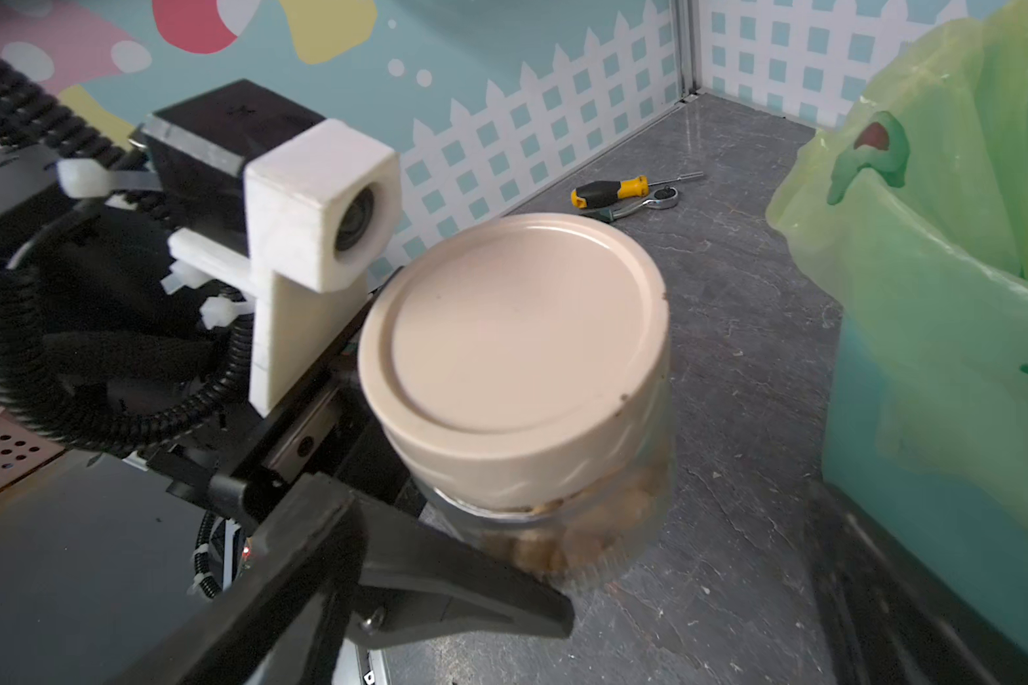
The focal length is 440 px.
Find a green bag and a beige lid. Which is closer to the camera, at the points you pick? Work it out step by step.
Green bag: pixel (996, 213), depth ≈ 18.7 cm
Beige lid: pixel (514, 341), depth ≈ 11.2 cm
Comparison: 11.2 < 18.7
Closer: beige lid
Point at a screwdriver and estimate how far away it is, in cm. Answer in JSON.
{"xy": [598, 193], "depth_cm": 61.4}
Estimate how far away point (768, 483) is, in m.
0.343
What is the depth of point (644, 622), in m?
0.306
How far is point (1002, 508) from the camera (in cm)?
17.8
